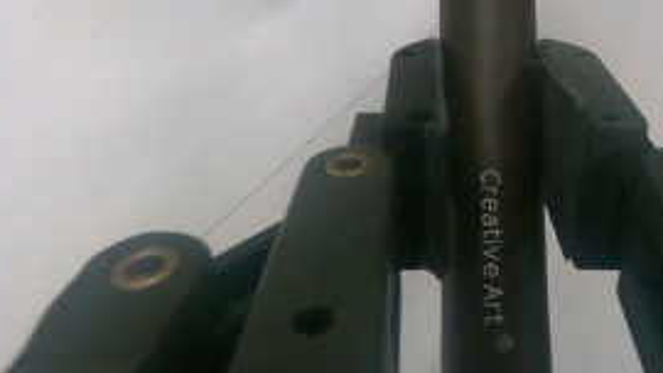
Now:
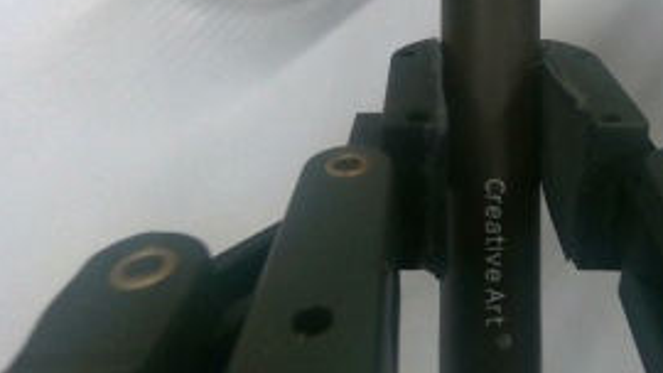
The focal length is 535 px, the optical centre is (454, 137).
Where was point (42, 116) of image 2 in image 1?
[49, 45]
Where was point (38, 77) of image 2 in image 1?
[40, 5]
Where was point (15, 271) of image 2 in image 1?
[36, 196]
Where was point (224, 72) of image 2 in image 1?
[231, 4]
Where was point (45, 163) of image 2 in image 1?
[55, 92]
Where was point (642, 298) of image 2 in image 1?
on the gripper
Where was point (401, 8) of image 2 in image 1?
out of view
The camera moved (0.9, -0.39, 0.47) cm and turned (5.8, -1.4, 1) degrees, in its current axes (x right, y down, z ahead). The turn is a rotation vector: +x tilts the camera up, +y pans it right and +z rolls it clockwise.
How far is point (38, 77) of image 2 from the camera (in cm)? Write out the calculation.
In image 1: (40, 5)
Lens distortion: small
With the camera's turn undone = (40, 5) rotated by (-5.8, 1.4, -1) degrees = (66, 70)
Shift in x = 66 - 38 = 28 px
Pixels from centre = 66 - 454 = -388 px
Depth = (focal length · move right - pixels from centre · move ahead) / shift = (535 · 0.9 - (-388) · 0.47) / 28 = (481.5 - (-182.36)) / 28 = 663.86 / 28 = 23.7 cm
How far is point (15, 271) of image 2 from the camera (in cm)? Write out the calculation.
In image 1: (36, 196)
Lens distortion: small
With the camera's turn undone = (36, 196) rotated by (-5.8, 1.4, -1) degrees = (51, 257)
Shift in x = 51 - 15 = 36 px
Pixels from centre = 51 - 454 = -403 px
Depth = (focal length · move right - pixels from centre · move ahead) / shift = (535 · 0.9 - (-403) · 0.47) / 36 = (481.5 - (-189.41)) / 36 = 670.91 / 36 = 18.6 cm
